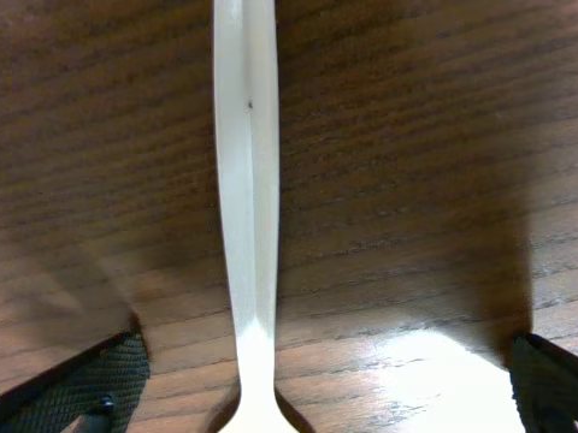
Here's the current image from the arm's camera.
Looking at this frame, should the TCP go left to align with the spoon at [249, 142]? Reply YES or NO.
YES.
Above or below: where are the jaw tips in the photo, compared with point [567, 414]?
Above.
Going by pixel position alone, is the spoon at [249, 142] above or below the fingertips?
Above.
